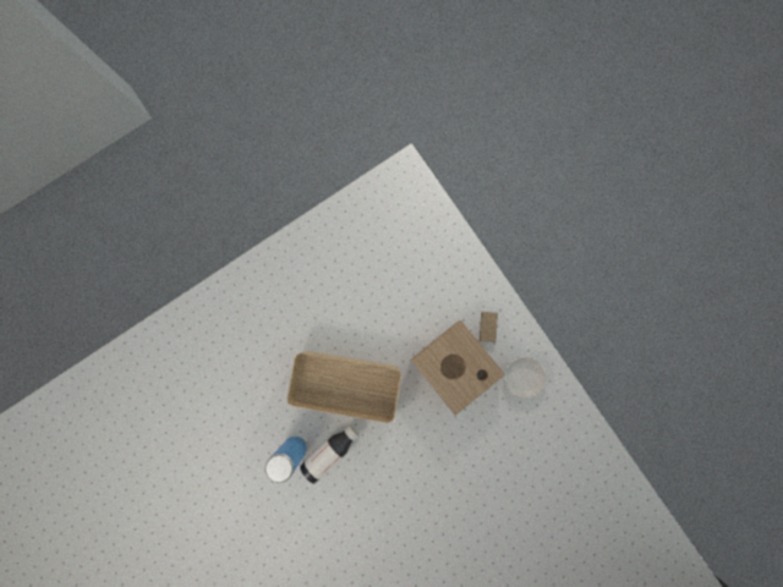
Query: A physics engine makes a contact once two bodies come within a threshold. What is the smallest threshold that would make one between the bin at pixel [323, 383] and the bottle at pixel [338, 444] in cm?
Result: 3 centimetres
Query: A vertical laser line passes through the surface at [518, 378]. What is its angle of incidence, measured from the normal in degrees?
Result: 0 deg
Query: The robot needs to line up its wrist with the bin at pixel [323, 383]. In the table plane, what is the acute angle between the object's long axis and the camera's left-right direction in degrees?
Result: 10 deg
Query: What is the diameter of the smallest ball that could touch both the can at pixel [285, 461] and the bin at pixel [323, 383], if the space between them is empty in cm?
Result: 7 centimetres
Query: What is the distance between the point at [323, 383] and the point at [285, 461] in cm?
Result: 19 centimetres
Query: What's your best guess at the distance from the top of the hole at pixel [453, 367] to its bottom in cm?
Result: 3 centimetres
